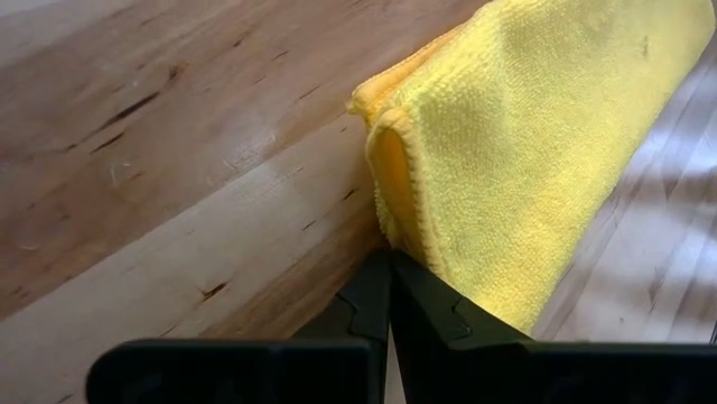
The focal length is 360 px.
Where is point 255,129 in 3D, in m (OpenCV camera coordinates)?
(-0.025, -0.018, 0.085)

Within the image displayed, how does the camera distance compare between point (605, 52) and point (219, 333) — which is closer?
point (219, 333)

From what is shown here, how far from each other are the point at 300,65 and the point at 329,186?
0.103ft

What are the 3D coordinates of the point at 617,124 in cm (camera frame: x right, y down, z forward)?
(11.8, -3.7, 16.5)

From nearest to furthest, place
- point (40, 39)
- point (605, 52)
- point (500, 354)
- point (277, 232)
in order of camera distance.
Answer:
point (500, 354) → point (40, 39) → point (277, 232) → point (605, 52)

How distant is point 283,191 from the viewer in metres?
0.089

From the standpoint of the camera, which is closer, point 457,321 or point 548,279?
point 457,321

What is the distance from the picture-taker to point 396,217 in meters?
0.097

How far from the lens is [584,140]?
14.6cm

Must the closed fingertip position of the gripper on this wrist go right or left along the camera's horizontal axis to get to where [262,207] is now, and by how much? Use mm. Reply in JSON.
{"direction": "left", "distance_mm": 33}

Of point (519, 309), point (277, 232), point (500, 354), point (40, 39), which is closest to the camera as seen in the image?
point (500, 354)

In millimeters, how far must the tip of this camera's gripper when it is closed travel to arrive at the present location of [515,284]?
44

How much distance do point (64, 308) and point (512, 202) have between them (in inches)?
4.64

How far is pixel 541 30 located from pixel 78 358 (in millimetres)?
151

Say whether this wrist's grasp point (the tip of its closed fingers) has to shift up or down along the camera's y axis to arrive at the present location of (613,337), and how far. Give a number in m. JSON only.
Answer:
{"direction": "down", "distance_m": 0.055}

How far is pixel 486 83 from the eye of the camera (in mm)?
101

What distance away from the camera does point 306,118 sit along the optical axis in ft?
0.301

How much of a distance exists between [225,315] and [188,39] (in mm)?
60

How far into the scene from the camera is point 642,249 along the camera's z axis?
225mm

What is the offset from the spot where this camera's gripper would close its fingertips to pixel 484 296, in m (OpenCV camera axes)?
(0.028, 0.009, 0.002)

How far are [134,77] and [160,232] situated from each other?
31 millimetres

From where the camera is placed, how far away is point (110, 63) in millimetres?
68

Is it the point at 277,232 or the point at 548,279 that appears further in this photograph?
the point at 548,279

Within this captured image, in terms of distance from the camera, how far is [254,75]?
84 millimetres

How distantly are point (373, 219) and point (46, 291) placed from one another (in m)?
0.073

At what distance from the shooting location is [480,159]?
4.17 inches

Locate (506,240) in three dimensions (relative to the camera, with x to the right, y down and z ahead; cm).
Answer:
(4.7, 1.2, 11.7)
